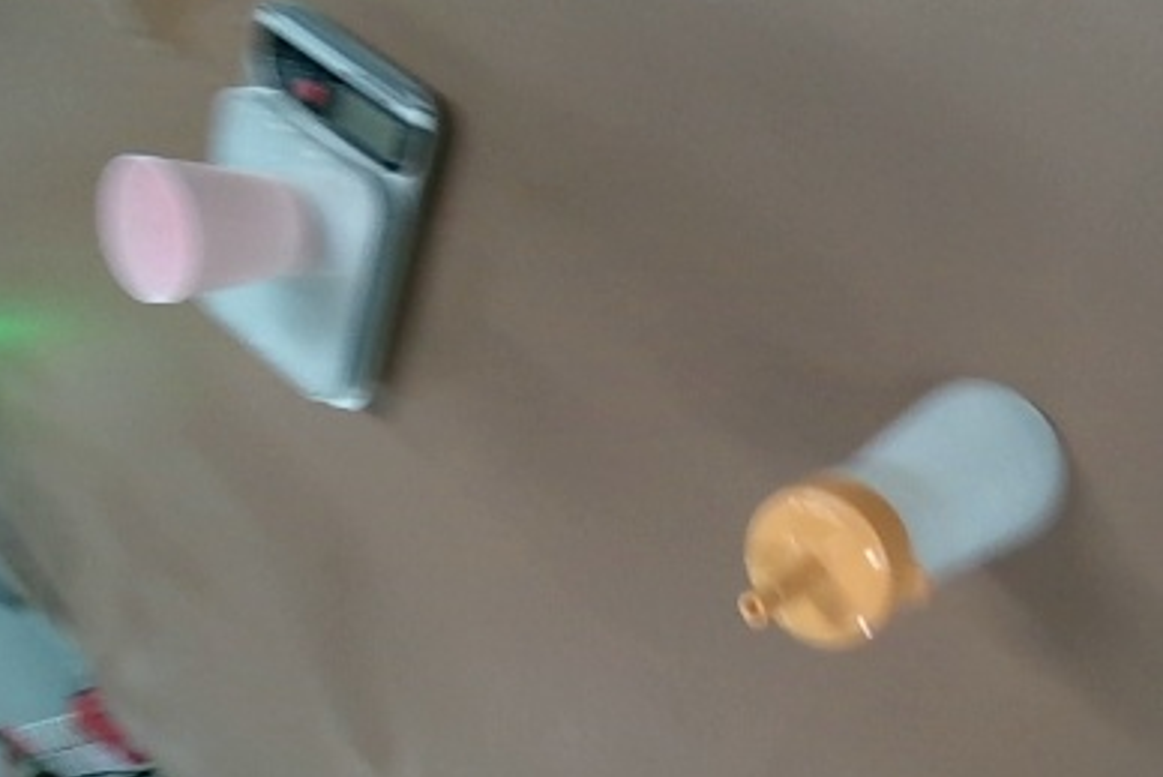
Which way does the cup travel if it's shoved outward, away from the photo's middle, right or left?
left
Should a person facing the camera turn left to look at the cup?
no
